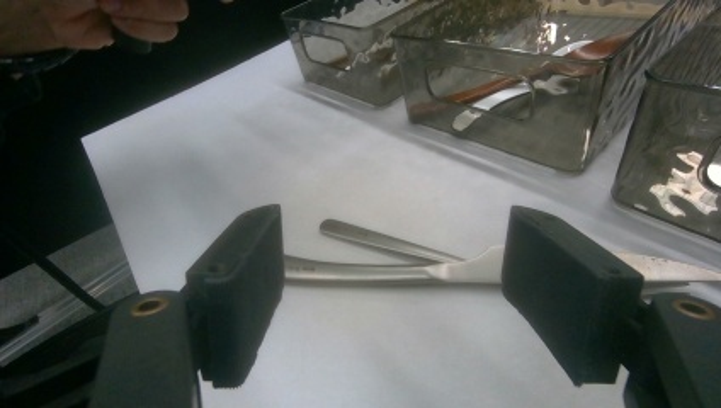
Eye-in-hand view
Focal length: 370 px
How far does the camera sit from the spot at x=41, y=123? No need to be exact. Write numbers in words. One hundred eight centimetres.
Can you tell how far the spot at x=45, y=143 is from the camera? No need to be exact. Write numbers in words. One hundred eleven centimetres.
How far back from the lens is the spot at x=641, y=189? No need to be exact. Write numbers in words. Nineteen centimetres.
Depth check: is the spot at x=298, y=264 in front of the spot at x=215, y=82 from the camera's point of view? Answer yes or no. Yes.
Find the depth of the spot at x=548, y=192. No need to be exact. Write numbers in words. Twenty-three centimetres.
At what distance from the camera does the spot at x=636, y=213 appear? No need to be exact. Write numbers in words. Twenty-one centimetres.
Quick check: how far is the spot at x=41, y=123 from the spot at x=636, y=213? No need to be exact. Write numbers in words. One hundred forty-two centimetres.
